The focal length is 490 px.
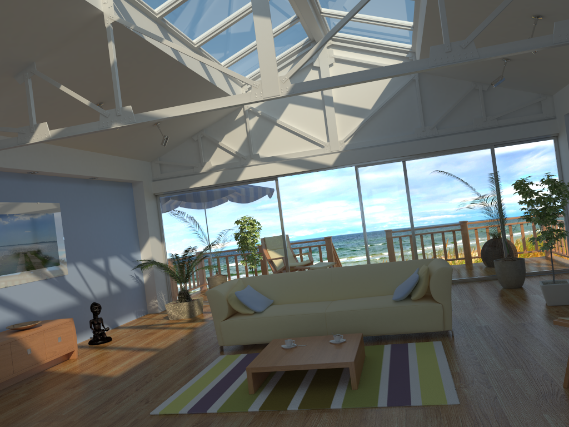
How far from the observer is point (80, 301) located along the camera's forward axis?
259 inches

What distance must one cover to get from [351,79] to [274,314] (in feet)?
7.81

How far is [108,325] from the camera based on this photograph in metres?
7.11

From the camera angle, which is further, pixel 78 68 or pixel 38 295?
pixel 38 295

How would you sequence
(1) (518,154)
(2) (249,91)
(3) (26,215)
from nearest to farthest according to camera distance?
(3) (26,215) < (1) (518,154) < (2) (249,91)

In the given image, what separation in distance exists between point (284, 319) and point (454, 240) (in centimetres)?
372

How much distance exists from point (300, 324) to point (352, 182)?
993 cm

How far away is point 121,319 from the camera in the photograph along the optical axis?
7.46 metres

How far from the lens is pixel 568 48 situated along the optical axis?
525 cm

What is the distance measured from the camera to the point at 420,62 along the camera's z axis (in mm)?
3695

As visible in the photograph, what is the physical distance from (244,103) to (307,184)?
10544 mm

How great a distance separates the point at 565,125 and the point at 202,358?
18.6 feet

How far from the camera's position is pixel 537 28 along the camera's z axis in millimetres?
4956

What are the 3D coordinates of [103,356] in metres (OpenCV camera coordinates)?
(-2.02, 1.60, 5.50)

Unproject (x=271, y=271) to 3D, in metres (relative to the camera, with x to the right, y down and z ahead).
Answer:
(-0.21, 0.95, 8.15)

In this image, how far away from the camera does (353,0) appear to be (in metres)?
6.18

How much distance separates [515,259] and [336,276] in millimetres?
2625

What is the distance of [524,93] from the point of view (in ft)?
23.7

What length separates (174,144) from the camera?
833cm

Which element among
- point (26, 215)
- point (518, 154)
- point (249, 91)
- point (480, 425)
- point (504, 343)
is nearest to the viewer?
point (480, 425)

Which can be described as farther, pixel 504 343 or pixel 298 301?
pixel 298 301

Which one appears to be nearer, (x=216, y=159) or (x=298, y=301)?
(x=298, y=301)

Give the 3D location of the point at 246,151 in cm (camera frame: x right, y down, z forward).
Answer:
(-62, -103, 819)
